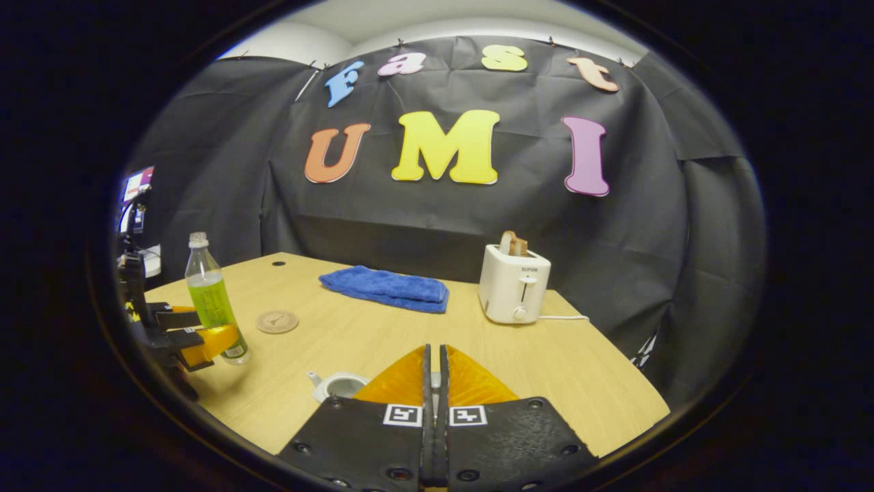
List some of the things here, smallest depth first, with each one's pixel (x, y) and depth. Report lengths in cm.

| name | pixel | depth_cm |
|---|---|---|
| round wooden coaster | [274, 322] | 32.2 |
| white toaster | [512, 289] | 44.1 |
| pink letter | [586, 178] | 51.7 |
| blue towel | [418, 293] | 54.6 |
| yellow letter | [470, 136] | 62.2 |
| orange letter | [315, 170] | 77.9 |

